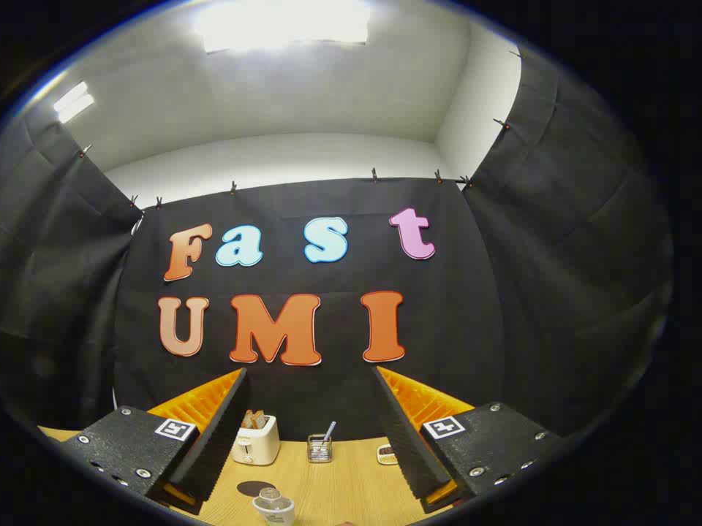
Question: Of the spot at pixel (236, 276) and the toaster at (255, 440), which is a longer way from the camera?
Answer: The spot at pixel (236, 276)

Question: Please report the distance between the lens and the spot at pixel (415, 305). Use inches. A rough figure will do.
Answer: About 34 inches

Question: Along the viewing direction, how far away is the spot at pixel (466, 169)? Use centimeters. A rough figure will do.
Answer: About 174 centimeters

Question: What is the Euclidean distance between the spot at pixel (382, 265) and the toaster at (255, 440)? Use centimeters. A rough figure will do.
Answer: About 82 centimeters

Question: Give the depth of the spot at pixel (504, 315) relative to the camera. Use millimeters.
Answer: About 832 millimeters

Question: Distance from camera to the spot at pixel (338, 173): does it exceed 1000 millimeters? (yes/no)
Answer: Yes

